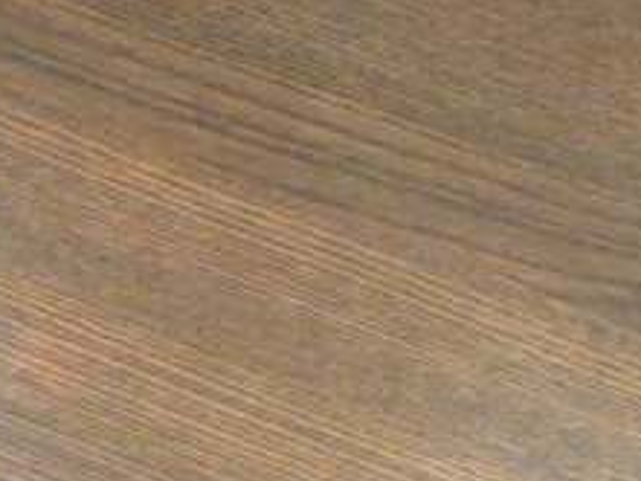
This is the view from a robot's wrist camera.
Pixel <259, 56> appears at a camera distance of 28.4 cm.
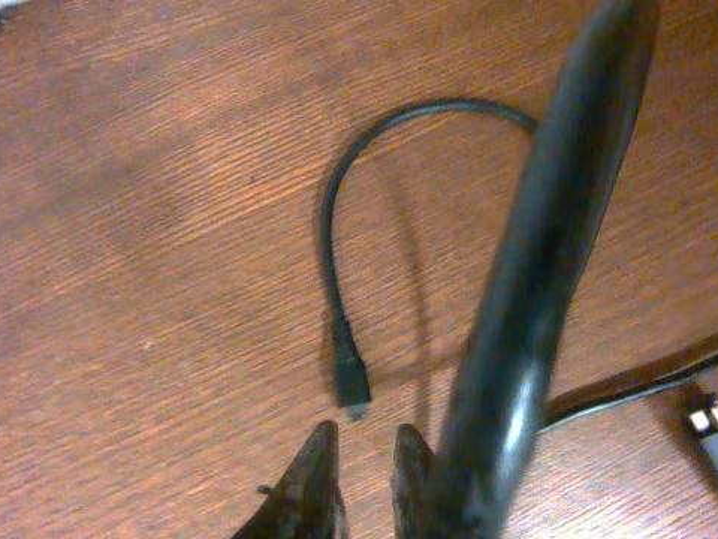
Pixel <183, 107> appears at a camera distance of 25.2 cm.
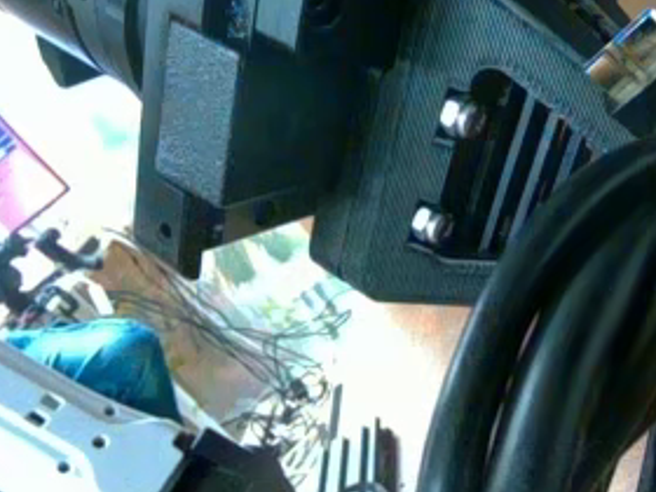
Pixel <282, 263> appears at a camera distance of 260.9 cm.
